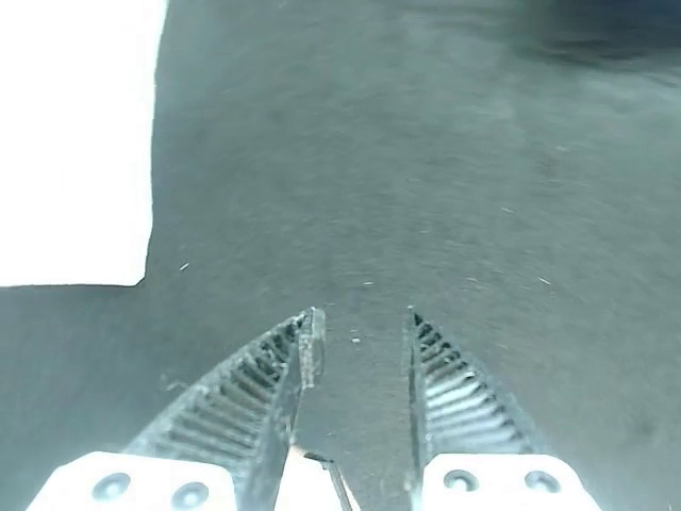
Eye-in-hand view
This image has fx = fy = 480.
- i need the depth for the surface at column 275, row 227
Use cm. No need to be exact.
- It's roughly 22 cm from the lens.
- Give me the depth of the surface at column 620, row 374. Use cm. No need to be exact.
- 24 cm from the camera.
- From where this photo was taken, how far away is the surface at column 76, row 236 in cm? No need to be exact.
- Looks like 21 cm.
- Work out how far the surface at column 469, row 63 is from the camera's viewpoint. Use cm. No need to be exact.
- Maybe 22 cm.
- I'm wondering how far the surface at column 76, row 236 is from the surface at column 620, row 374. Use cm. No need to be exact.
- About 26 cm apart.
- Estimate how far the surface at column 155, row 399 lies from the surface at column 247, row 58 in the physical scene. Use cm. No need to be exact.
- Looks like 16 cm.
